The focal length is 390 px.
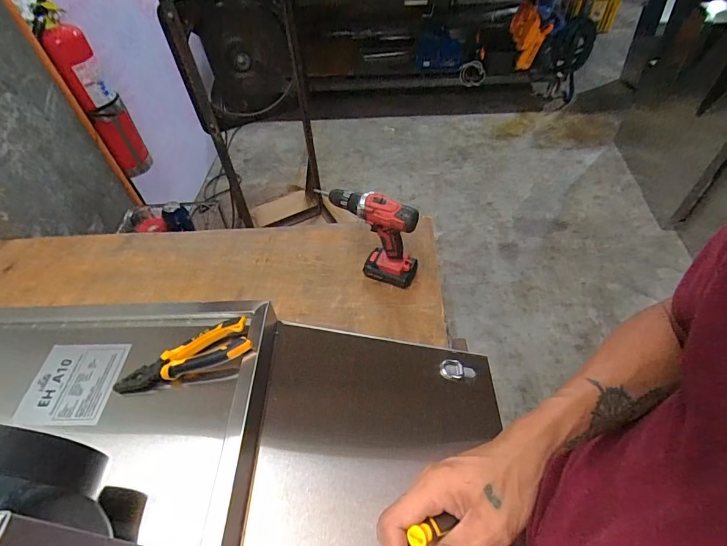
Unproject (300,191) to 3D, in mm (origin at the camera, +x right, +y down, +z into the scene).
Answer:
(-392, -507, 2458)

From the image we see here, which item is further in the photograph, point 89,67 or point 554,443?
point 89,67

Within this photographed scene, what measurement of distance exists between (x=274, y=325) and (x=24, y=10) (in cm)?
164.0

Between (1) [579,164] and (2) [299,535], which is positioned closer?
(2) [299,535]

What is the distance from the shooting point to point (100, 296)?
0.93 metres

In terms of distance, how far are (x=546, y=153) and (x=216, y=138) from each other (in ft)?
6.52

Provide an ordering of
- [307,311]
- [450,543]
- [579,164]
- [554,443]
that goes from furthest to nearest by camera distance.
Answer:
1. [579,164]
2. [307,311]
3. [554,443]
4. [450,543]

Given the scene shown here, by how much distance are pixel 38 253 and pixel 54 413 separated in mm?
824

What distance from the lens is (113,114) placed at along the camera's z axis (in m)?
1.58

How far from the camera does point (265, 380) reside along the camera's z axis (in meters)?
0.54

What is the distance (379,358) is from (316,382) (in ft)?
0.33

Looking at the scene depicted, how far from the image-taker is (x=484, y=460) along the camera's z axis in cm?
30.6

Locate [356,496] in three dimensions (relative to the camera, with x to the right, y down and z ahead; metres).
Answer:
(-0.008, 0.258, 0.454)

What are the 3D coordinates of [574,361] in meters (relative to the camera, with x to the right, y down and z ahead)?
(0.856, 0.358, 1.592)

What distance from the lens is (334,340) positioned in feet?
1.90

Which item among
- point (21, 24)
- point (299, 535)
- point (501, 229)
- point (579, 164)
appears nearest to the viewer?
point (299, 535)

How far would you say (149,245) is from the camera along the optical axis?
1.03m

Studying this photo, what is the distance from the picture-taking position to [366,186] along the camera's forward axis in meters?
2.52

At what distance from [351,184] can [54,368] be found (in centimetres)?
214.1

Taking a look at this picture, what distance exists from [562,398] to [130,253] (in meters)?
1.05

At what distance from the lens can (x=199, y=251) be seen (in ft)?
3.30

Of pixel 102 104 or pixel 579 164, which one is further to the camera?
pixel 579 164

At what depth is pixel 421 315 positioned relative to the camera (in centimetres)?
82.8
